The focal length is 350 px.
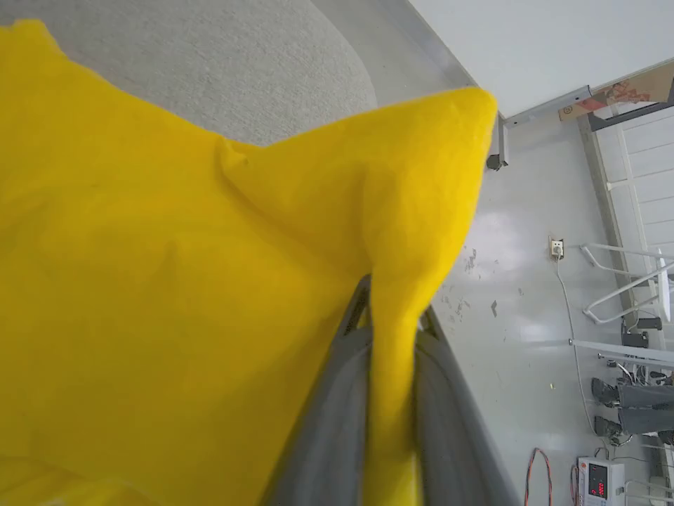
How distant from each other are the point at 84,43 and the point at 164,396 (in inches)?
6.50

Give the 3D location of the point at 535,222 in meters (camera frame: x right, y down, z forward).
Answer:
(0.904, -0.140, 1.490)

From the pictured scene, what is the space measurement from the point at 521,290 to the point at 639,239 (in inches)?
73.62

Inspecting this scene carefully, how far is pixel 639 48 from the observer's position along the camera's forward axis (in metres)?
0.853

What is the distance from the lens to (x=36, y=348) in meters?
0.110

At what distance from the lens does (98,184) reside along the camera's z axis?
0.125 meters

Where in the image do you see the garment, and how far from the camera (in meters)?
[138, 281], 0.115 meters

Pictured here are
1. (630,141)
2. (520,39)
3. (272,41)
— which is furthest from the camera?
(630,141)

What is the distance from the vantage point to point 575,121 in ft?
7.444

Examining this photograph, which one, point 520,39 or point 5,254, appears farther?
point 520,39

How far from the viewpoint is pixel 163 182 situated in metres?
0.135

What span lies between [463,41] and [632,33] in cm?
45.2

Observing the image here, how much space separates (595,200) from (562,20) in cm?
199.3

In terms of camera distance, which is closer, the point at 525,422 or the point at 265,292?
the point at 265,292

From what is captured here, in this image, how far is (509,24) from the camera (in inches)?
34.97

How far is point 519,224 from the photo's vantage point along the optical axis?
4.495ft

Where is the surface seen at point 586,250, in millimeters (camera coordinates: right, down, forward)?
(1487, -14, 1906)

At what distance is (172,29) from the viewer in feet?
0.650
